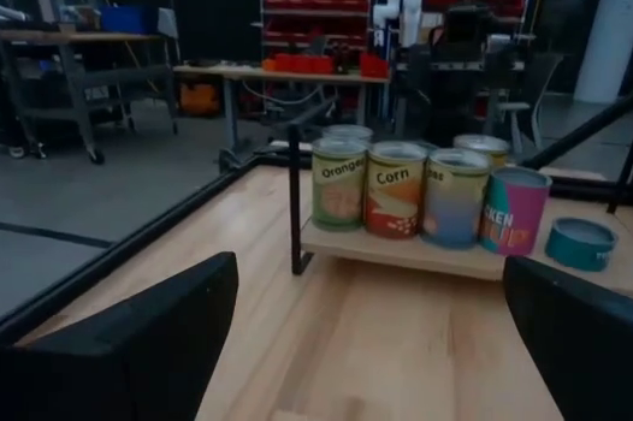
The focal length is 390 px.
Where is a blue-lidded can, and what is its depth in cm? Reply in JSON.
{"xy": [580, 241], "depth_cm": 40.2}
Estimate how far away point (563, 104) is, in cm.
441.7
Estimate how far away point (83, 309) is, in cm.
38.8
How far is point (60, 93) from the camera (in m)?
3.317
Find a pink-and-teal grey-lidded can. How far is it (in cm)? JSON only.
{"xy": [519, 185], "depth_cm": 40.1}
